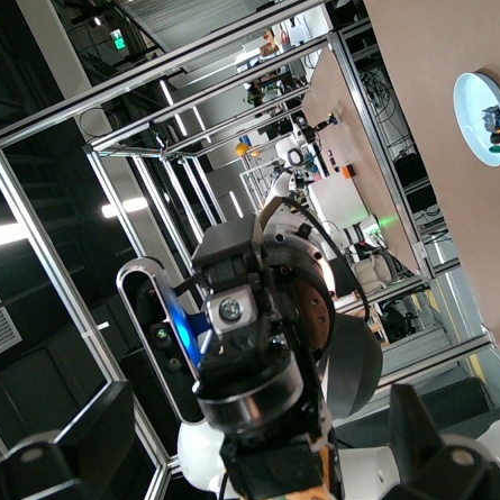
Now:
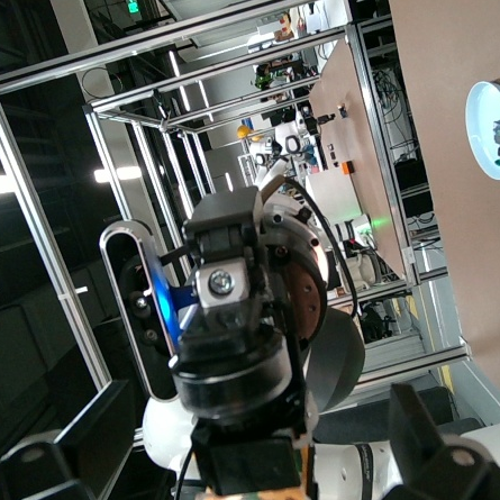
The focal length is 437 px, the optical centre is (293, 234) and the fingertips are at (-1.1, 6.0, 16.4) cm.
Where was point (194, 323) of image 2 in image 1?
[211, 348]
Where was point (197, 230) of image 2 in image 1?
[203, 264]
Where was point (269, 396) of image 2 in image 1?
[284, 406]
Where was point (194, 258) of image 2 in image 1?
[205, 288]
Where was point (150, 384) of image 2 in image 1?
[179, 410]
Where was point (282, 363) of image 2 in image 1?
[293, 375]
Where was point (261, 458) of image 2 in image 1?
[284, 464]
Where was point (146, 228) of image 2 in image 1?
[158, 263]
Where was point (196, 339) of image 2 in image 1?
[213, 364]
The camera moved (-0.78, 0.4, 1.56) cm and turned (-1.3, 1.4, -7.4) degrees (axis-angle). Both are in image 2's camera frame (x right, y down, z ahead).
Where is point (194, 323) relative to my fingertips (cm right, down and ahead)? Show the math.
Same point in image 1: (211, 348)
Lens distortion: small
Corrected for the turn = (211, 348) rotated by (1.3, -1.4, 7.4) degrees = (187, 326)
Disparity in x = 187 − 194 = -7 px, too small to triangulate
Estimated depth ≈ 16.3 cm
Right of the camera = (x − centre x) × depth / focal length = (194 − 293) × 16.3 / 437 = -3.7 cm
Down from the camera = (y − centre y) × depth / focal length = (323 − 234) × 16.3 / 437 = 3.3 cm
From the fingertips = (right, down, depth) − fingertips = (-3.7, 3.3, 16.3) − (-1.1, 6.0, 16.4) = (-2.6, -2.7, -0.1) cm
Between the fingers? no
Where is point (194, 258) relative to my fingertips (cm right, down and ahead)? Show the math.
Same point in image 1: (205, 288)
Lens distortion: small
Corrected for the turn = (205, 288) rotated by (1.3, -1.4, 7.4) degrees = (188, 266)
Disparity in y = 266 − 258 = 8 px, too small to triangulate
Estimated depth ≈ 19.0 cm
Right of the camera = (x − centre x) × depth / focal length = (194 − 293) × 19.0 / 437 = -4.3 cm
Down from the camera = (y − centre y) × depth / focal length = (258 − 234) × 19.0 / 437 = 1.0 cm
From the fingertips = (right, down, depth) − fingertips = (-4.3, 1.0, 19.0) − (-1.1, 6.0, 16.4) = (-3.2, -5.0, 2.6) cm
Between the fingers? no
